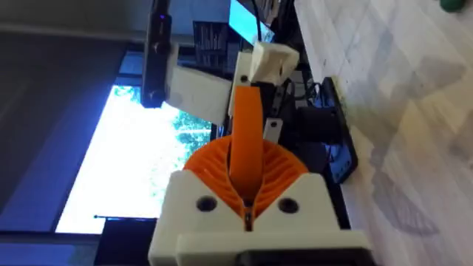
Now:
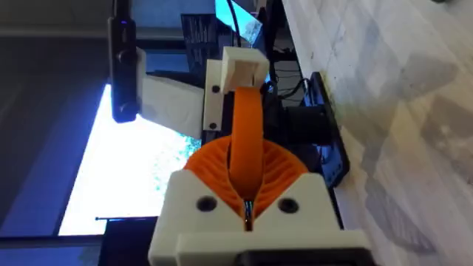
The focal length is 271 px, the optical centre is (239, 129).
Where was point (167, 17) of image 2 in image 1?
[179, 23]
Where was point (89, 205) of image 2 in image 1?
[87, 204]
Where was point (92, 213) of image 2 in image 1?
[91, 211]
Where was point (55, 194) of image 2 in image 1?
[55, 191]
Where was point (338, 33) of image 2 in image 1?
[353, 41]
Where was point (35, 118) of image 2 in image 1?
[41, 114]
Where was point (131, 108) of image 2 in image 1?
[159, 95]
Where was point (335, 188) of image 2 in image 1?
[341, 184]
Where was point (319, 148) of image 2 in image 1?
[328, 146]
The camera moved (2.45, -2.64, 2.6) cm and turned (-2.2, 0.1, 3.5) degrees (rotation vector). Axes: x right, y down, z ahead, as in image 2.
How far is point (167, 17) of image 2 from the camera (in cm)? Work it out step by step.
Match in image 1: (179, 23)
Lens distortion: small
Corrected for the turn = (179, 23) rotated by (2.2, -0.1, -3.5) degrees = (171, 15)
Shift in x = 171 − 167 = 4 px, too small to triangulate
Depth ≈ 360.9 cm
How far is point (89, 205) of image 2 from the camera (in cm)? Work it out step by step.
Match in image 1: (87, 204)
Lens distortion: small
Corrected for the turn = (87, 204) rotated by (2.2, -0.1, -3.5) degrees = (92, 202)
Shift in x = 92 − 89 = 3 px, too small to triangulate
Depth ≈ 244.0 cm
